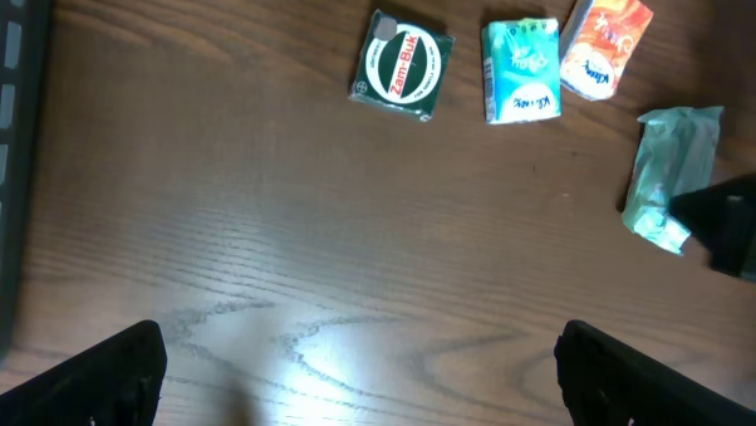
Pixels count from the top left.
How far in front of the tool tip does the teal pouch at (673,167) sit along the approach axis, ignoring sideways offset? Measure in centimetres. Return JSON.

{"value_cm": 24.7}

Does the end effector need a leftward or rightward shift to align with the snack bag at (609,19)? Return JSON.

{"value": "right"}

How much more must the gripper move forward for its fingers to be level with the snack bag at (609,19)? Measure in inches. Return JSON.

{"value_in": 10.3}

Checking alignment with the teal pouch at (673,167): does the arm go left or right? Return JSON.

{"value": "right"}

